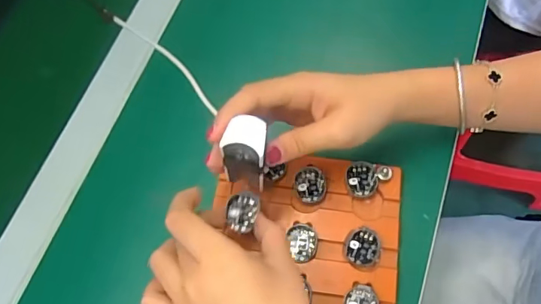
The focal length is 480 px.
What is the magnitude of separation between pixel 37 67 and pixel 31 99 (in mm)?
33

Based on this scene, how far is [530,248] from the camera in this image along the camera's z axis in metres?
0.469

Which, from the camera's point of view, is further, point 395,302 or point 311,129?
point 395,302

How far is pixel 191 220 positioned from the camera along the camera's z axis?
0.287m

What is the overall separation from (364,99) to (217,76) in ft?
0.962

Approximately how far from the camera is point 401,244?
37.5cm

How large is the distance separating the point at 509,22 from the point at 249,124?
1.682 feet

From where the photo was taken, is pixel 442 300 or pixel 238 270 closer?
pixel 238 270

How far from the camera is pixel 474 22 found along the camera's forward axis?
19.84 inches

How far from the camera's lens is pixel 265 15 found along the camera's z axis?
54.8cm

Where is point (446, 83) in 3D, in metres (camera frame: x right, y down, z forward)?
(0.129, -0.050, 0.344)

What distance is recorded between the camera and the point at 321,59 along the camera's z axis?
0.569m

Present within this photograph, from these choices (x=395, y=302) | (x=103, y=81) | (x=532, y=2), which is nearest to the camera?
(x=395, y=302)

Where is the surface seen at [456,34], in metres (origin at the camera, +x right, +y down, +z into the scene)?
(0.205, -0.130, 0.518)

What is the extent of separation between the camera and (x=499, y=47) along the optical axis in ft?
2.270

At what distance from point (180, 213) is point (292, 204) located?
0.402 feet

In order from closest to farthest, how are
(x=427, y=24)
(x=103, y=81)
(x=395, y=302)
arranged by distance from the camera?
1. (x=395, y=302)
2. (x=103, y=81)
3. (x=427, y=24)

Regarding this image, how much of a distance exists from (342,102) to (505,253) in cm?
27.8

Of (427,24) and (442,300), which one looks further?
(427,24)

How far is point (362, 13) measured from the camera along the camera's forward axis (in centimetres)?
53.0

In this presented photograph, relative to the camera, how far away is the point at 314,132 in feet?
1.056

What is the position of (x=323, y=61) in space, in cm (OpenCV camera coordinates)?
(6.4, -10.9, 57.0)

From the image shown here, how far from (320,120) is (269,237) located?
0.279 ft
